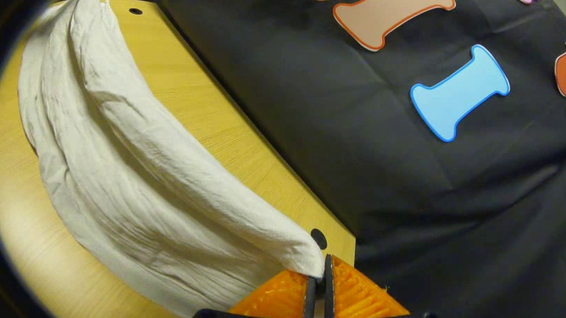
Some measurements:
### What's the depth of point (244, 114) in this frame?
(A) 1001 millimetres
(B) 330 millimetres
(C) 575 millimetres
C

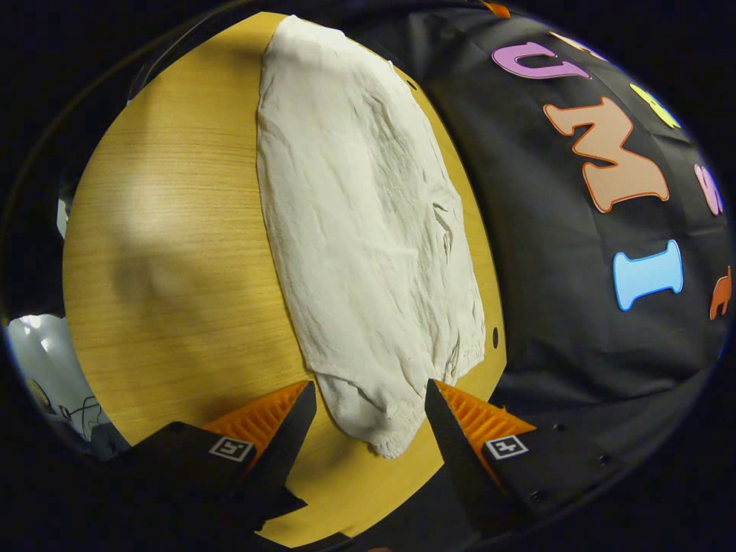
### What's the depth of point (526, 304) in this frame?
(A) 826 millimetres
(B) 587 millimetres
B

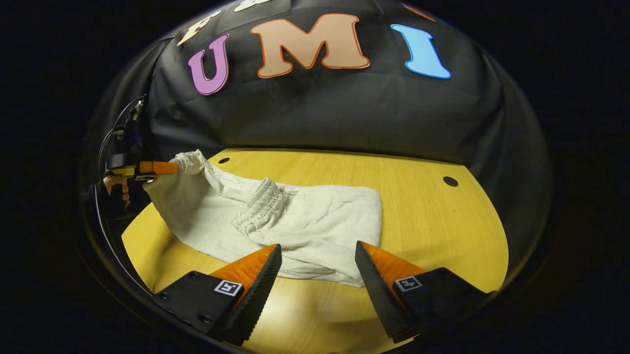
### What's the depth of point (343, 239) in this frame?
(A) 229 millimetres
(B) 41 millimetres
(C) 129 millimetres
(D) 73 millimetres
A

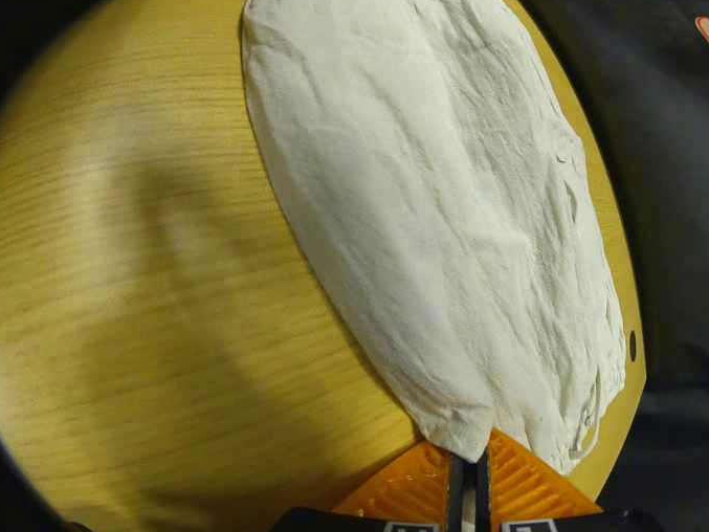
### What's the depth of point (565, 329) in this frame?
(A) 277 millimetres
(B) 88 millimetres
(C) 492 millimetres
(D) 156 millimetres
D

